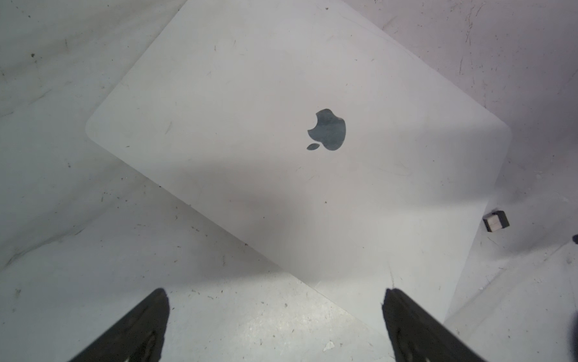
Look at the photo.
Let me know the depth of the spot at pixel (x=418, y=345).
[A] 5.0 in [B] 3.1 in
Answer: B
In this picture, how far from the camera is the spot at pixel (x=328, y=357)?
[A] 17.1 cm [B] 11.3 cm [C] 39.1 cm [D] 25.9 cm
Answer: A
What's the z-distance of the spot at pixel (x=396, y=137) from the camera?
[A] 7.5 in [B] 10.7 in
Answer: A
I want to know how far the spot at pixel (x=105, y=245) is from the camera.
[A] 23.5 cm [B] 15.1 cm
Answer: B
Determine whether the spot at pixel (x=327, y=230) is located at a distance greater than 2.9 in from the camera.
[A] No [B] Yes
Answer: B
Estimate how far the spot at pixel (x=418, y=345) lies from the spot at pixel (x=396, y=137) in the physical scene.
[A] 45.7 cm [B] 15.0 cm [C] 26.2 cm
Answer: B
